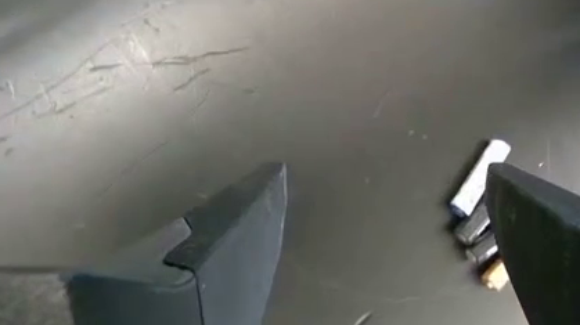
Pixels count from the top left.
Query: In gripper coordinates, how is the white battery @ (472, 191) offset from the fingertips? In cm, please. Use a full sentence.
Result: The fingertips will meet the white battery @ (472, 191) after a gripper-frame move of 5.2 cm to the right, 5.7 cm down and 9.1 cm forward.
